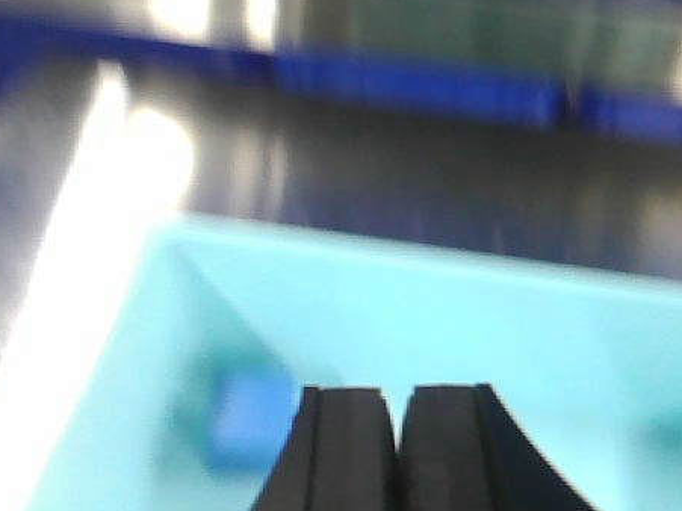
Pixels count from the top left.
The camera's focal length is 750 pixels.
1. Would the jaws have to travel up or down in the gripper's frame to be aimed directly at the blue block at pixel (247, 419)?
down
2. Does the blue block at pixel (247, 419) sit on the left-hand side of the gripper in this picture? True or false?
true
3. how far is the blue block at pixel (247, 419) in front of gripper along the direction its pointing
17.1 centimeters
